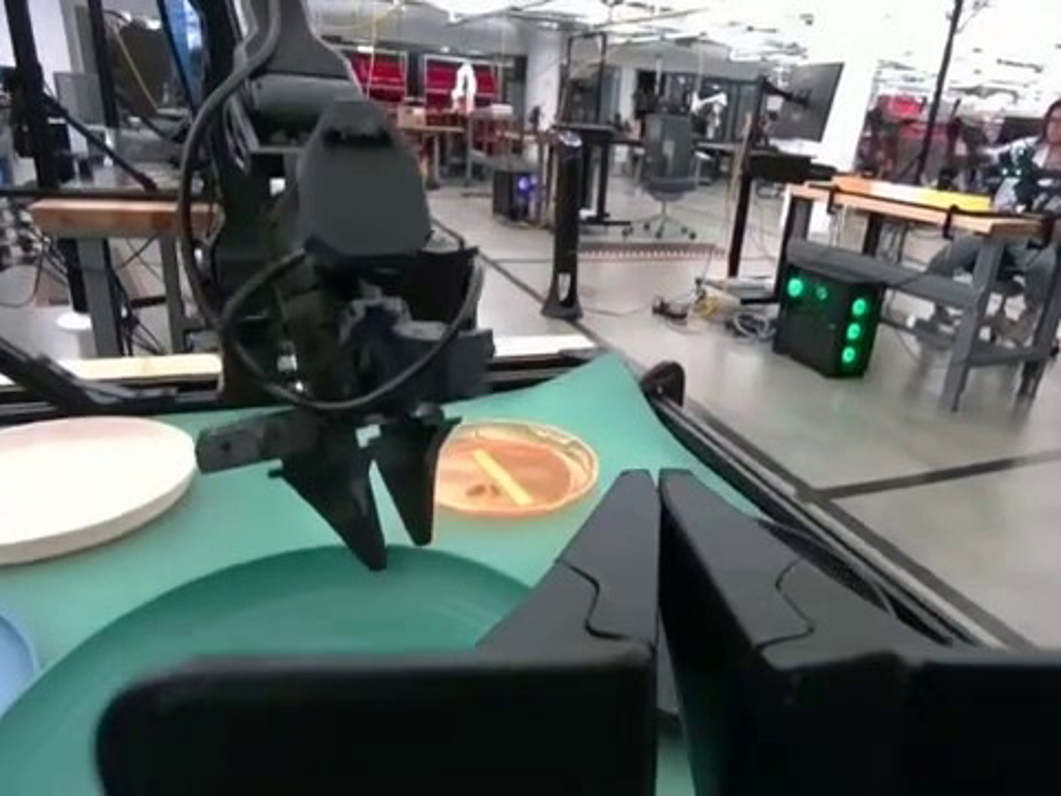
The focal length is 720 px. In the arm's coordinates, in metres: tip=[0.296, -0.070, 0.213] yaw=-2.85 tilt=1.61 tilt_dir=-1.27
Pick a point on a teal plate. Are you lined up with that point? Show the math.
Teal plate: pixel (299, 604)
Where the gripper would land if it went straight down: below the picture
Error right in the picture ~ -0.154 m
Error up in the picture ~ 0.238 m
Picture right, in the arm's axes = (cos(yaw), sin(yaw)) = (cos(-2.85), sin(-2.85)) = (-0.958, -0.287)
Picture up, in the arm's axes = (-sin(yaw), cos(yaw)) = (0.287, -0.958)
Move = error right * picture right + error up * picture up = -0.154 * (-0.958, -0.287) + 0.238 * (0.287, -0.958) = (0.216, -0.184) m
New position = tip + move = (0.296, -0.070) + (0.216, -0.184) = (0.512, -0.254) m
Distance to move = sqrt(0.216**2 + (-0.184)**2) = 0.284 m
Lined up (within 0.02 m)? 0.284 >= 0.02, so no
